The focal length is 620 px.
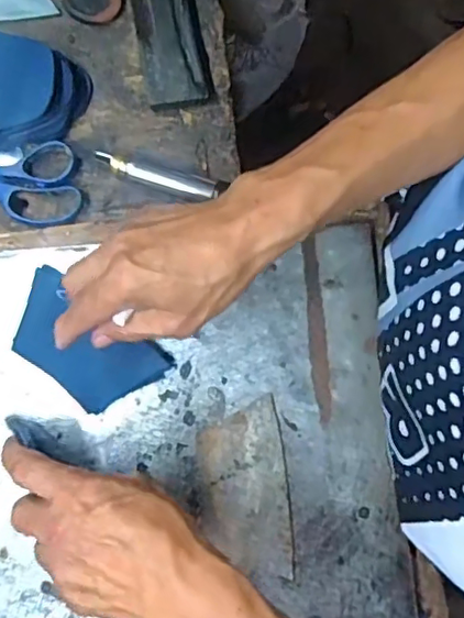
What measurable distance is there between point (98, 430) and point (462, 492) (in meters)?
0.25

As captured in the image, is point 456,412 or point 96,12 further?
point 96,12

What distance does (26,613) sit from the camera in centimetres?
47.0

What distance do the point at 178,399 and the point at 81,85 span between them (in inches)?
11.05

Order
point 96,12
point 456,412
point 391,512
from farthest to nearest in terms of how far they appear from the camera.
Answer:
1. point 96,12
2. point 391,512
3. point 456,412

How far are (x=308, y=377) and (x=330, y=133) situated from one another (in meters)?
0.19

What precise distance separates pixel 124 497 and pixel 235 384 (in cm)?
12.5

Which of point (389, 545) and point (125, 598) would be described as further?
point (389, 545)

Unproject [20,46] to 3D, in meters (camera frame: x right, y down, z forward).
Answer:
(-0.179, -0.220, 0.484)

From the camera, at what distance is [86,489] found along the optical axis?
0.39 m

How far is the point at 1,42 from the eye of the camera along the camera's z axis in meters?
0.48

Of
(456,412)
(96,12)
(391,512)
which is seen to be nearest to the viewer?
(456,412)

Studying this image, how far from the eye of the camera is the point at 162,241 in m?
0.36

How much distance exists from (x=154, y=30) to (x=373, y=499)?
0.41 metres

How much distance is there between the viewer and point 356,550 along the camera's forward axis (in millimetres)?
469

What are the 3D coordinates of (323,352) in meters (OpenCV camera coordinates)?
(0.067, 0.029, 0.469)

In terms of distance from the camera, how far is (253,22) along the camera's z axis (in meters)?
0.81

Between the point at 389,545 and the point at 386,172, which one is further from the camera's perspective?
the point at 389,545

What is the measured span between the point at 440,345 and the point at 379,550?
7.53 inches

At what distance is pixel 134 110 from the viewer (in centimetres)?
51.8

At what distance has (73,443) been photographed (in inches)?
18.69

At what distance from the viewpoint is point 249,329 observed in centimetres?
47.6

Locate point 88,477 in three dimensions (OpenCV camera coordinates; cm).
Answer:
(-8.6, 9.6, 38.9)
